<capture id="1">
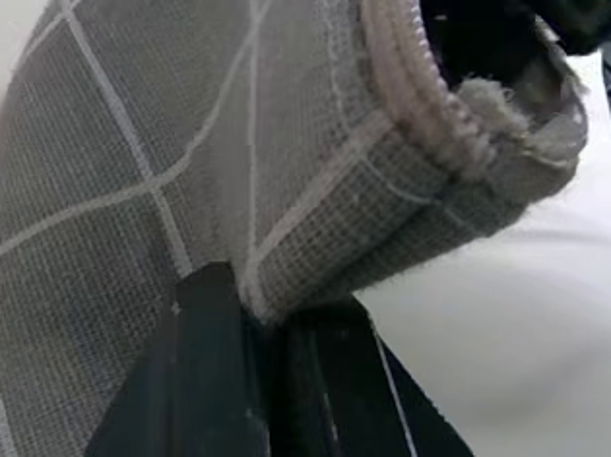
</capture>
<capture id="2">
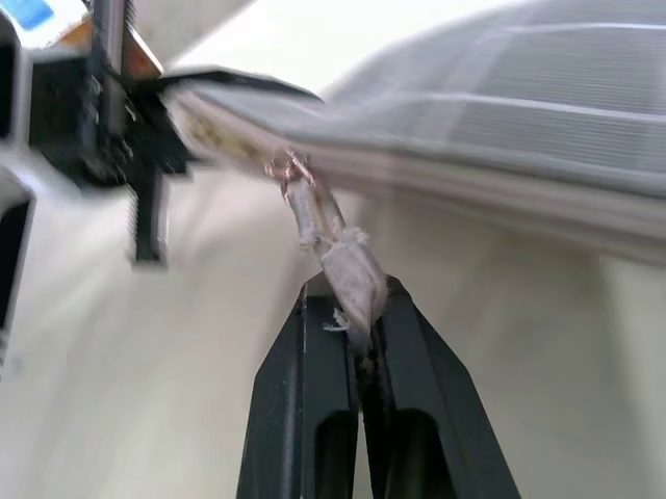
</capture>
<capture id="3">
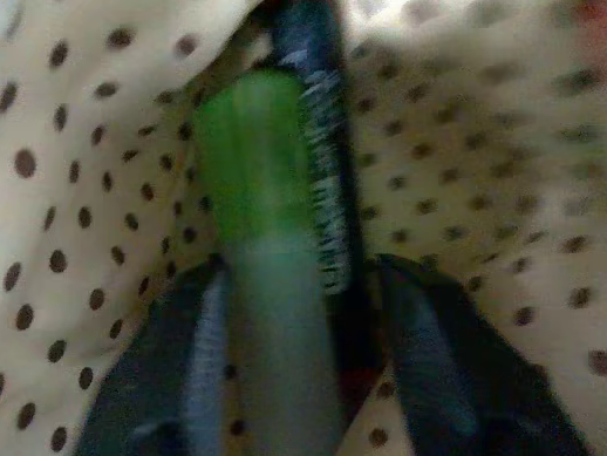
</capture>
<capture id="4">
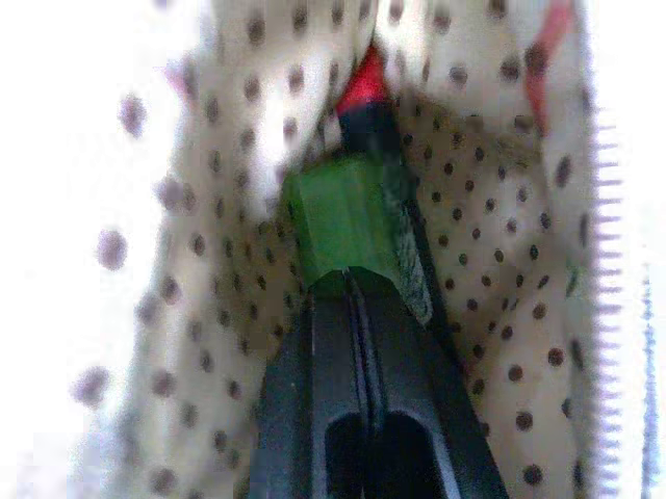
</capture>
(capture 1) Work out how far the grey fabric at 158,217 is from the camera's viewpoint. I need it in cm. Approximately 11.1 cm.
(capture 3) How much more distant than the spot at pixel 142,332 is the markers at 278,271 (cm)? Approximately 2.9 cm.
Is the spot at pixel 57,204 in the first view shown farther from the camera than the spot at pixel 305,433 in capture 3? Yes.
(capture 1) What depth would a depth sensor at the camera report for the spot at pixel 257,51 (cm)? Approximately 9.9 cm.
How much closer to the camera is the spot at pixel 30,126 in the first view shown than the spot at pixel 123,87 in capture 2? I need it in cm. 2.5 cm.
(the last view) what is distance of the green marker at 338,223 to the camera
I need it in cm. Approximately 9.9 cm.
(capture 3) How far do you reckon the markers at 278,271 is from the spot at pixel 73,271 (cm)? Approximately 4.1 cm.
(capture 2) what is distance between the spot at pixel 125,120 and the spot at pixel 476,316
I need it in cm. Approximately 15.1 cm.
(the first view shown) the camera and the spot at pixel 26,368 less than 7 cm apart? No.
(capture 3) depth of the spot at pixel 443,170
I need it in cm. Approximately 12.1 cm.
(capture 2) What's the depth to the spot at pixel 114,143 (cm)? Approximately 16.1 cm.
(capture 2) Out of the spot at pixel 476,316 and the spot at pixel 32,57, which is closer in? The spot at pixel 476,316.
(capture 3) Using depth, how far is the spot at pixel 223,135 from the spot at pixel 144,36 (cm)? Approximately 2.4 cm.
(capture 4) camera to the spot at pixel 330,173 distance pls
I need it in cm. Approximately 9.7 cm.
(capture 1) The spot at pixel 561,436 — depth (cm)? Approximately 21.7 cm.
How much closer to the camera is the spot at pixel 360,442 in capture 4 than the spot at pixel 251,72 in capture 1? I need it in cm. 4.0 cm.
